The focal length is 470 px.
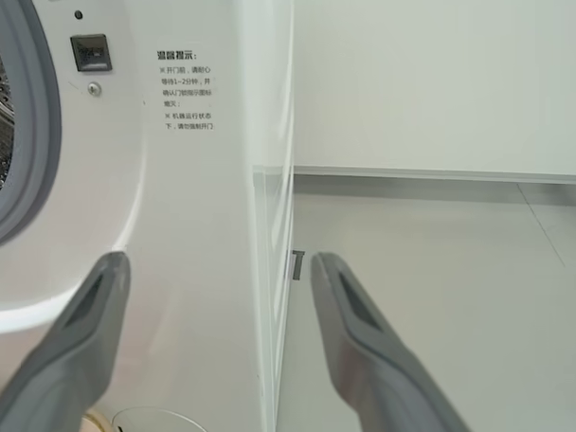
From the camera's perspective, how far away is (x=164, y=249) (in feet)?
1.058

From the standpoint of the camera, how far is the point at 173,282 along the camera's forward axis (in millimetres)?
339

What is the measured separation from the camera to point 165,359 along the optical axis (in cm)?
38.7

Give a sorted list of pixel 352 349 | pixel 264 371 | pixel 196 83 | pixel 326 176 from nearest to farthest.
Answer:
pixel 352 349 < pixel 196 83 < pixel 264 371 < pixel 326 176

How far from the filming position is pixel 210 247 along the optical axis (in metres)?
0.320

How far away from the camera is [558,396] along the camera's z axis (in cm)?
62.8

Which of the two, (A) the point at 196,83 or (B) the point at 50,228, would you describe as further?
(B) the point at 50,228

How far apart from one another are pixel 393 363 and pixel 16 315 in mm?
402

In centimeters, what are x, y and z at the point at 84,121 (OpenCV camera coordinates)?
(-13.4, -6.4, 29.6)

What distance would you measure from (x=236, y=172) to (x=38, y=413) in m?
0.237

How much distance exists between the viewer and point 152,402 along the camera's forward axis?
0.421 m

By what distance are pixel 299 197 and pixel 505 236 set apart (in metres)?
0.401

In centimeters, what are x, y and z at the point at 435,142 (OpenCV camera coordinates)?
(27.1, -13.6, 95.5)

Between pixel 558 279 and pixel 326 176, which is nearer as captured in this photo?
pixel 558 279

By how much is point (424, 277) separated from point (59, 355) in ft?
2.651

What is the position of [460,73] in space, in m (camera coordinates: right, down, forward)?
(0.293, -0.245, 0.892)

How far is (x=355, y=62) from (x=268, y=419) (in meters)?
0.665

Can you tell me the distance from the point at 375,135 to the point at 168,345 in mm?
690

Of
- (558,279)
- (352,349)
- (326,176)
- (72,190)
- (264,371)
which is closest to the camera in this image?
(352,349)

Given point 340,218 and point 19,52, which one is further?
point 340,218

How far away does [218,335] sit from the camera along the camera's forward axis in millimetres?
366

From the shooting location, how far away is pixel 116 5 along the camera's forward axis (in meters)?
0.252

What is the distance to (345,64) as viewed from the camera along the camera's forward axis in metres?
0.900
